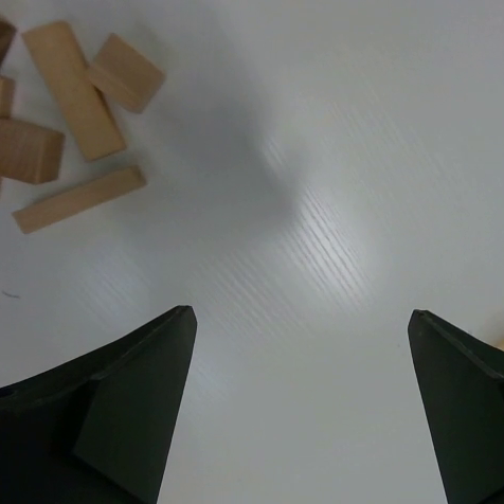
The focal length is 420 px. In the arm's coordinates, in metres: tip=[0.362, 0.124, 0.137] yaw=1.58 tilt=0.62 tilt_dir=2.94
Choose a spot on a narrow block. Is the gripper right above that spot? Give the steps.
Narrow block: at (52, 45)
Spot straight below the gripper: (266, 237)
Offset right in the picture: about -0.119 m
Offset up in the picture: about 0.117 m
Picture right, in the arm's axes = (cos(yaw), sin(yaw)) = (cos(1.58), sin(1.58)) = (-0.009, 1.000)
Picture up, in the arm's axes = (-sin(yaw), cos(yaw)) = (-1.000, -0.009)
Move = offset right * picture right + offset up * picture up = -0.119 * (-0.009, 1.000) + 0.117 * (-1.000, -0.009) = (-0.116, -0.120) m
New position = tip + move = (0.362, 0.124) + (-0.116, -0.120) = (0.246, 0.004) m
Distance to move = sqrt((-0.116)^2 + (-0.120)^2) = 0.167 m
Lined up (within 0.02 m)? 0.167 >= 0.02, so no
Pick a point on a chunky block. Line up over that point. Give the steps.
Chunky block: at (24, 150)
Spot straight below the gripper: (266, 237)
Offset right in the picture: about -0.136 m
Offset up in the picture: about 0.059 m
Picture right, in the arm's axes = (cos(yaw), sin(yaw)) = (cos(1.58), sin(1.58)) = (-0.009, 1.000)
Picture up, in the arm's axes = (-sin(yaw), cos(yaw)) = (-1.000, -0.009)
Move = offset right * picture right + offset up * picture up = -0.136 * (-0.009, 1.000) + 0.059 * (-1.000, -0.009) = (-0.058, -0.137) m
New position = tip + move = (0.362, 0.124) + (-0.058, -0.137) = (0.304, -0.013) m
Distance to move = sqrt((-0.058)^2 + (-0.137)^2) = 0.149 m
Lined up before the move (within 0.02 m)? 0.149 >= 0.02, so no
